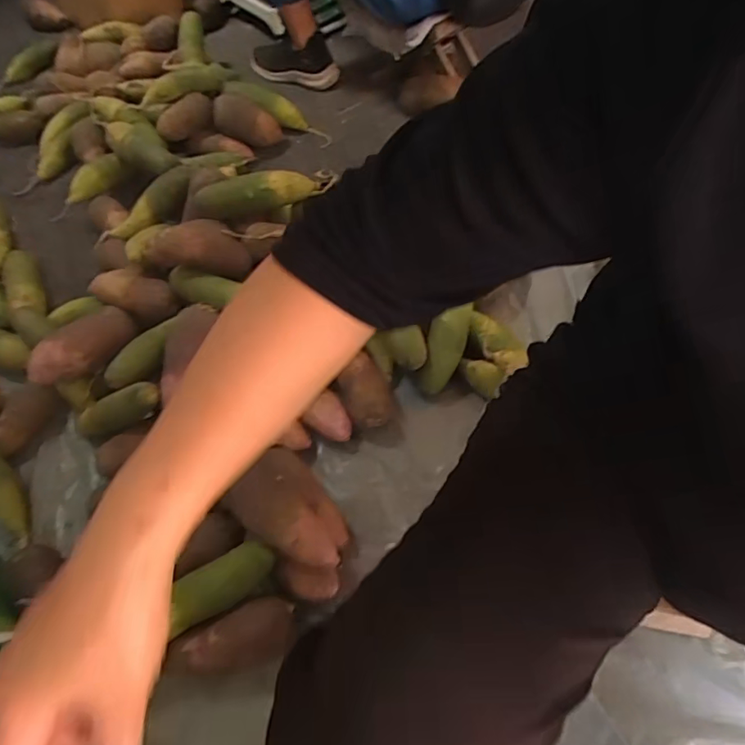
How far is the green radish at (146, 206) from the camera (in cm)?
94.5
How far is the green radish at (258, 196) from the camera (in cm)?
82.6
